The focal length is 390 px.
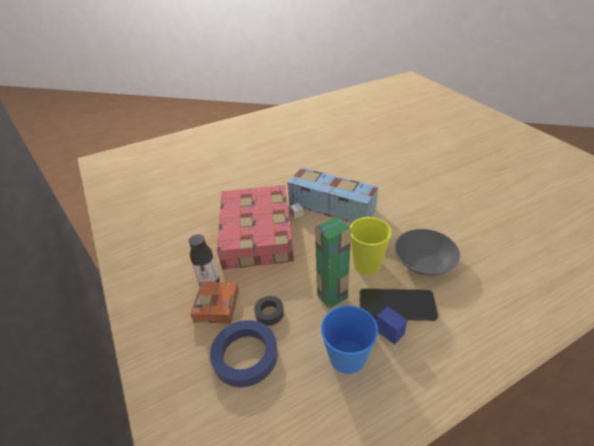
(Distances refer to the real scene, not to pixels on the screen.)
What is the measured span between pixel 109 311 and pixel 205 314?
205 millimetres

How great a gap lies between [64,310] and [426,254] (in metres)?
0.818

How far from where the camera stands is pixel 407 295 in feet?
2.473

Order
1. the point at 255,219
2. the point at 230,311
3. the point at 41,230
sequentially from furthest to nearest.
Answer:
1. the point at 41,230
2. the point at 255,219
3. the point at 230,311

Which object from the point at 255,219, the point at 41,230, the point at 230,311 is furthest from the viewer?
the point at 41,230

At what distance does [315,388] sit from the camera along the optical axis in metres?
0.634

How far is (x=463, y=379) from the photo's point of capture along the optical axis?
0.629 m

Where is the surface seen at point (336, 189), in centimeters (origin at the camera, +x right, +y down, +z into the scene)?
(9.3, -7.8, 92.0)

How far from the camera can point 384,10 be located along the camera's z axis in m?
2.471

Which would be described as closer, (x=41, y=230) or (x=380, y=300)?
(x=380, y=300)

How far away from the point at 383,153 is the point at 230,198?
0.496 m

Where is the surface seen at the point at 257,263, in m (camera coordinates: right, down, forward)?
(-0.083, 0.086, 0.840)

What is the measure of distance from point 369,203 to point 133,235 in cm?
55.9

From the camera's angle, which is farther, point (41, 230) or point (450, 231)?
point (41, 230)

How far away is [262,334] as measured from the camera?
690 mm

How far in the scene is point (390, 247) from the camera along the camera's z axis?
0.866m

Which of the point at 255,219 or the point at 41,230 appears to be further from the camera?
the point at 41,230

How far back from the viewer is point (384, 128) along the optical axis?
127.7 centimetres

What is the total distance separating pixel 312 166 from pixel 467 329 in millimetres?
616

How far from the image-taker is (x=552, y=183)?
100.7cm

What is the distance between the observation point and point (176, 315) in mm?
762

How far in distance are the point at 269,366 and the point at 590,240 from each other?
75.3cm

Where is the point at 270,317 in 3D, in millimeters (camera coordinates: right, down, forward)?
(-47, 173, 722)
